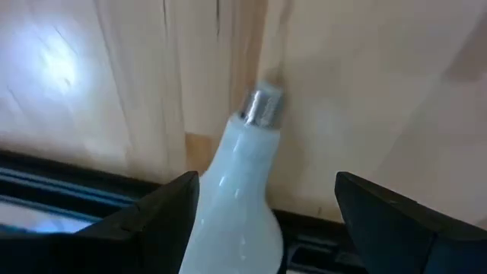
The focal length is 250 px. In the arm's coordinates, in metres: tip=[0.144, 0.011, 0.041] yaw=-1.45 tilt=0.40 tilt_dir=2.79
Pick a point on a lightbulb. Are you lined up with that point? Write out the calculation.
Lightbulb: pixel (240, 202)
Spot straight below the gripper: (277, 125)
Error right in the image ≈ -0.018 m
Error up in the image ≈ -0.045 m
Image right, in the arm's axes = (cos(yaw), sin(yaw)) = (cos(-1.45), sin(-1.45)) = (0.121, -0.993)
Image up, in the arm's axes = (-sin(yaw), cos(yaw)) = (0.993, 0.121)
Move = error right × image right + error up × image up = -0.018 × (0.121, -0.993) + (-0.045) × (0.993, 0.121) = (-0.047, 0.012) m
Target = tip + move = (0.144, 0.011) + (-0.047, 0.012) = (0.097, 0.023) m
Length of the move = √((-0.047)² + 0.012²) = 0.049 m
Lined up (within 0.02 m)? 0.049 ≥ 0.02, so no
